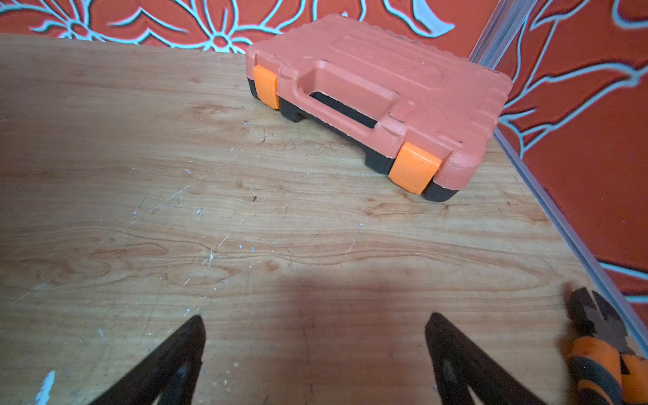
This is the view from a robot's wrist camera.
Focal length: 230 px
**Question:** Depth of the spot at pixel <576, 195> from the viewer?
**Answer:** 28.0 cm.

**Question:** Does the spot at pixel <258, 130> lie farther from the camera than the spot at pixel <141, 392>? Write 1 for yes and 0 for no.
**Answer:** 1

**Question:** how much behind the spot at pixel <296, 287> is the spot at pixel <306, 145>
**Answer:** 9.2 cm.

**Question:** What's the distance from my viewpoint to the spot at pixel <520, 341>?
**Answer:** 15.7 cm.

**Question:** camera to the spot at pixel <167, 278> distance pls
**Answer:** 16.4 cm.

